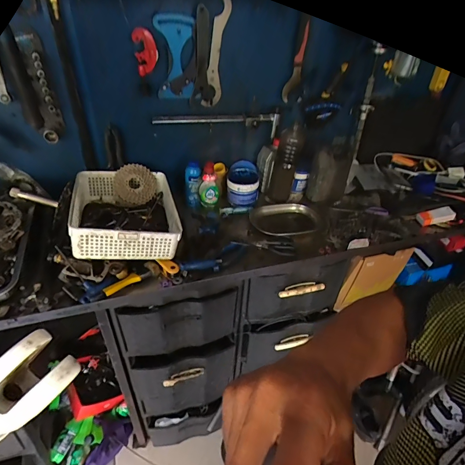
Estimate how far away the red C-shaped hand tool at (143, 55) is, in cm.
81.5
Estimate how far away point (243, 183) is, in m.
1.014
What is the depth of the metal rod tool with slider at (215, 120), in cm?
97.8
